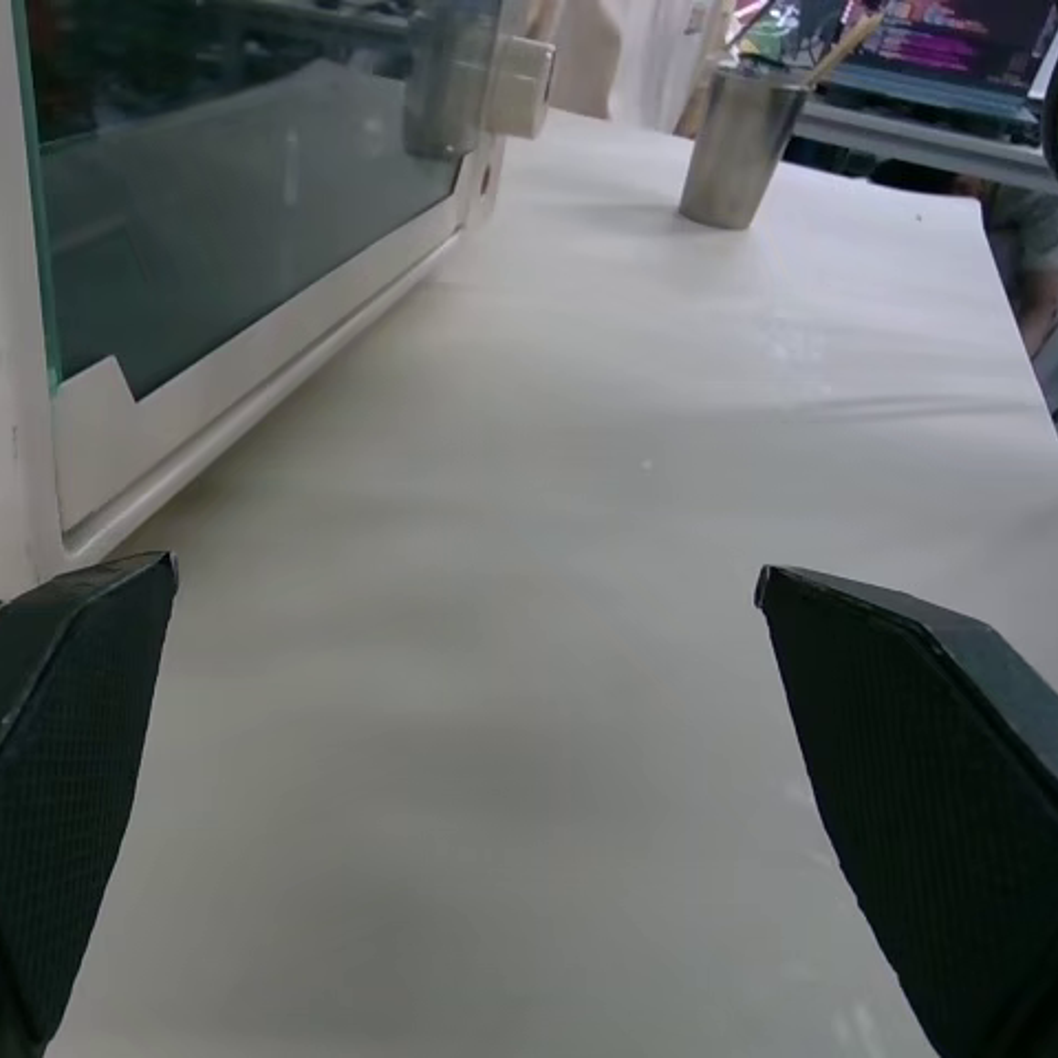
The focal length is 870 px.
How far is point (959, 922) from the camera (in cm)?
6.7
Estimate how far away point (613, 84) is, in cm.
77.5
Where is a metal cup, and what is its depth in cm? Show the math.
Position in the image: (730, 142)
Endpoints: (702, 132), (782, 156)
Size in the image = sqrt((782 - 702)**2 + (156 - 132)**2) = 84 px
Actual size ~ 4.7 cm
Depth = focal length * actual size / size in the image = 870 * 4.7 / 84 = 48.7 cm
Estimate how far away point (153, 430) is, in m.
0.172
